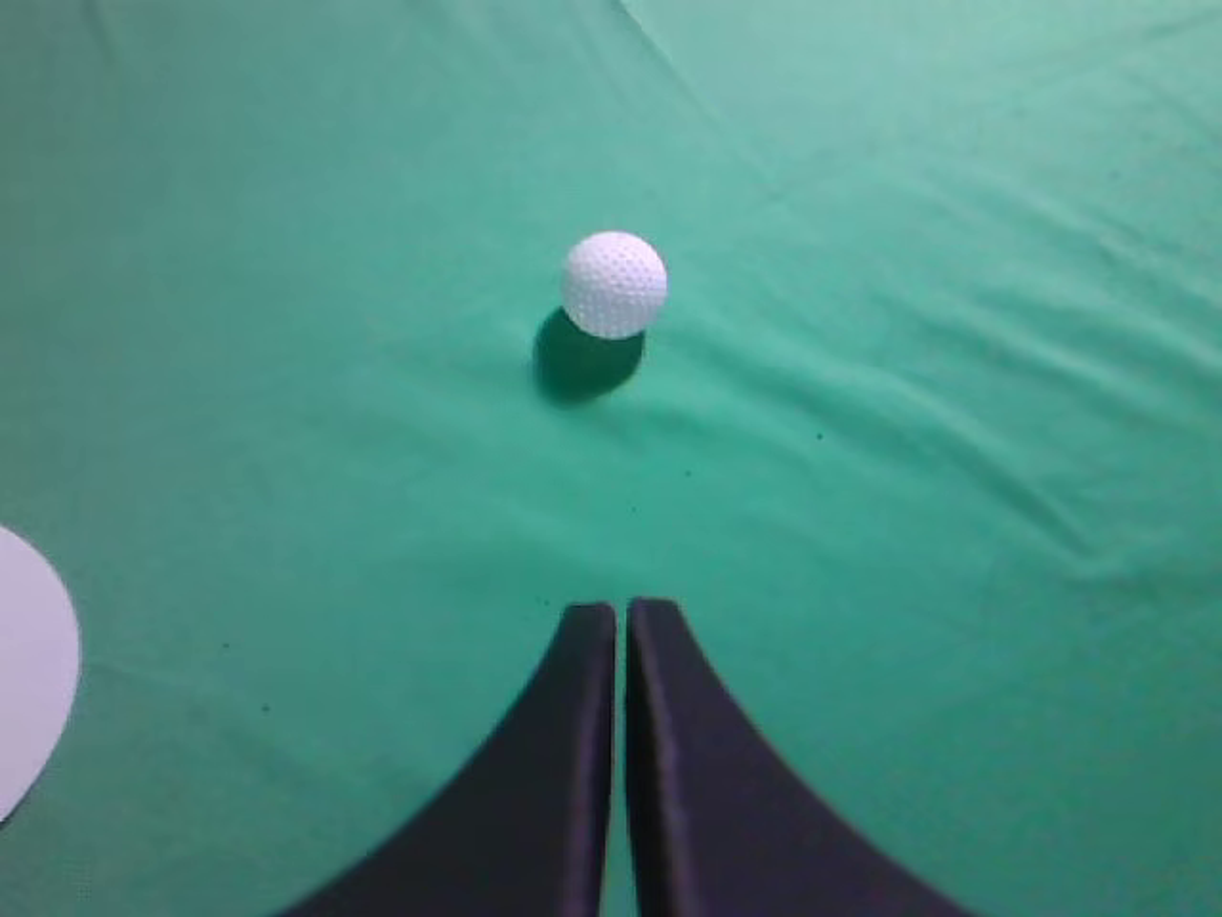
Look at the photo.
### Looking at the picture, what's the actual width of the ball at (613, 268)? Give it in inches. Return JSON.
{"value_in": 1.5}

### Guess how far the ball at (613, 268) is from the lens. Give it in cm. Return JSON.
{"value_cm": 33.6}

